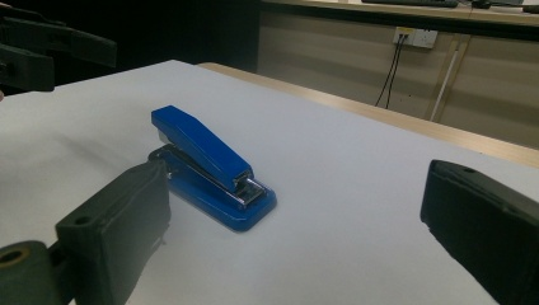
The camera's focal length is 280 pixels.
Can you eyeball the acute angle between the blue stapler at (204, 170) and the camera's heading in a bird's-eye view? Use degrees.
58

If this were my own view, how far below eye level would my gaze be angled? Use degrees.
32

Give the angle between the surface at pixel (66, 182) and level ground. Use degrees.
0

